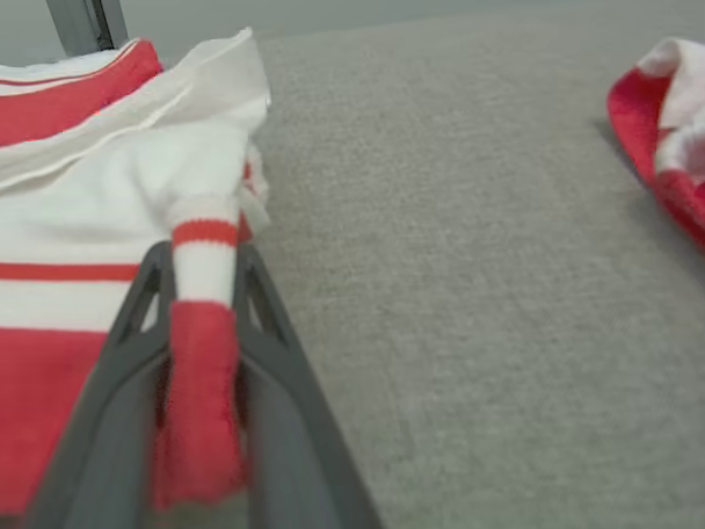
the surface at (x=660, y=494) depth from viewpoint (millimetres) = 126
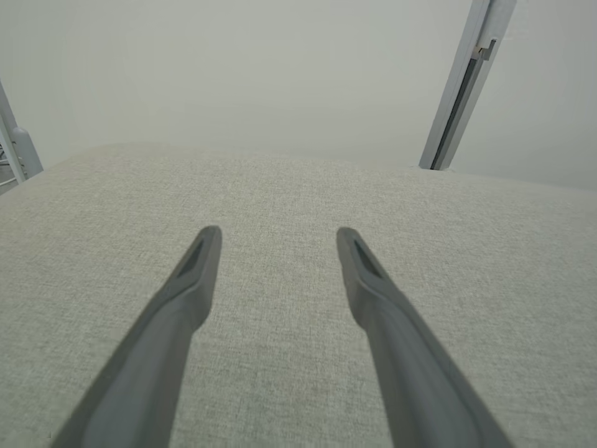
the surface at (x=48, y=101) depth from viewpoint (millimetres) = 693
